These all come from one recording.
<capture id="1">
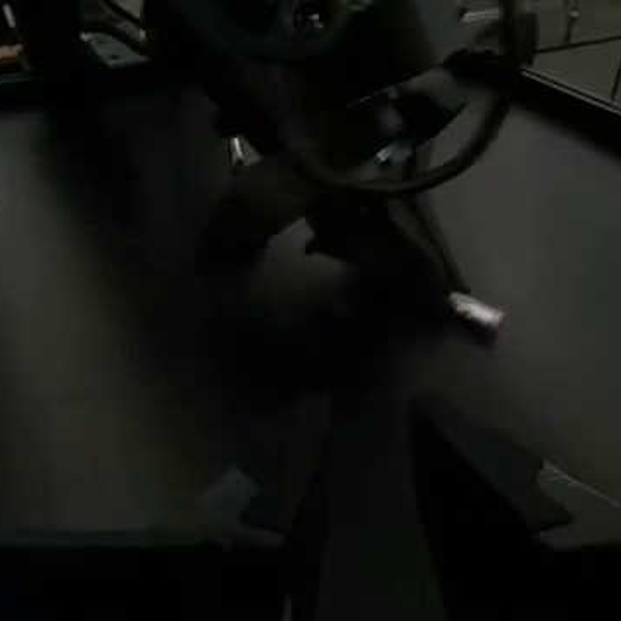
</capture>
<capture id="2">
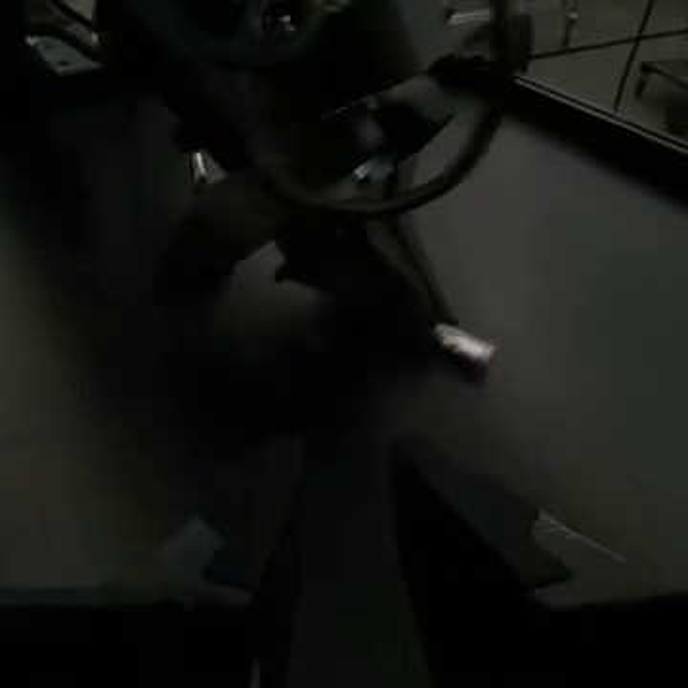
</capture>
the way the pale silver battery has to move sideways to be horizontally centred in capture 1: left.
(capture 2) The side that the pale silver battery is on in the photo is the right.
